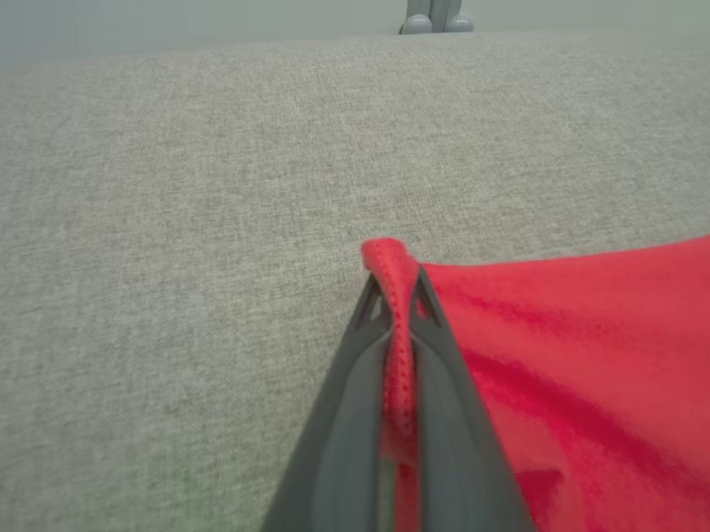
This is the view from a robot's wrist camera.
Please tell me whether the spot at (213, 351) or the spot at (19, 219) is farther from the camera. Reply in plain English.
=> In this photo, of the spot at (213, 351) and the spot at (19, 219), the more distant one is the spot at (19, 219).
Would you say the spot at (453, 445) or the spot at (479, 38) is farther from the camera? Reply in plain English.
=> Between the spot at (453, 445) and the spot at (479, 38), the greater distance from the camera belongs to the spot at (479, 38).
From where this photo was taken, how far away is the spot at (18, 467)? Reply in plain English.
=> The spot at (18, 467) has a depth from the camera of 0.088 metres.
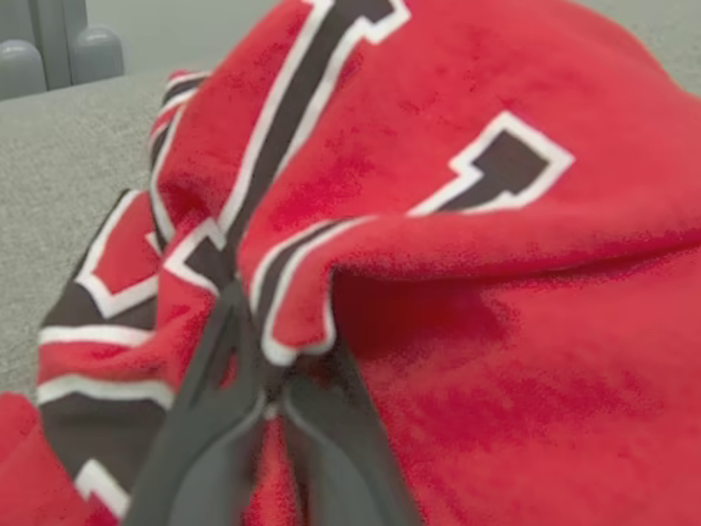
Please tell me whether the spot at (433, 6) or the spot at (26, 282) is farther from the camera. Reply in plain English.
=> In this photo, of the spot at (433, 6) and the spot at (26, 282), the more distant one is the spot at (26, 282).
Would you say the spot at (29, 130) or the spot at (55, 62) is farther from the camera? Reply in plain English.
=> Between the spot at (29, 130) and the spot at (55, 62), the greater distance from the camera belongs to the spot at (55, 62).
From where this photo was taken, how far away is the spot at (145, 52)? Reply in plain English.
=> The spot at (145, 52) has a depth from the camera of 0.569 metres.
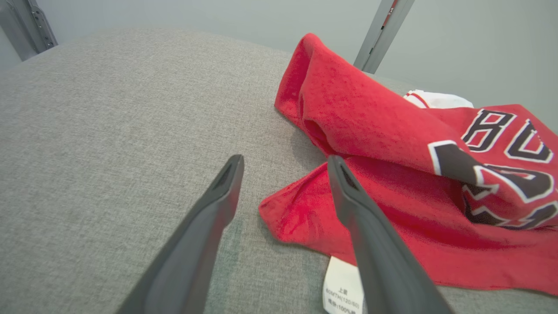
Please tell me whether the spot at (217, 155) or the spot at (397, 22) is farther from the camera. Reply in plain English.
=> In this photo, of the spot at (217, 155) and the spot at (397, 22), the more distant one is the spot at (397, 22).
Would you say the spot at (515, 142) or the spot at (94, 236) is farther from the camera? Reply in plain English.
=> Between the spot at (515, 142) and the spot at (94, 236), the greater distance from the camera belongs to the spot at (515, 142).
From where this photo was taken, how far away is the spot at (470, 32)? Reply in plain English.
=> The spot at (470, 32) has a depth from the camera of 0.543 metres.
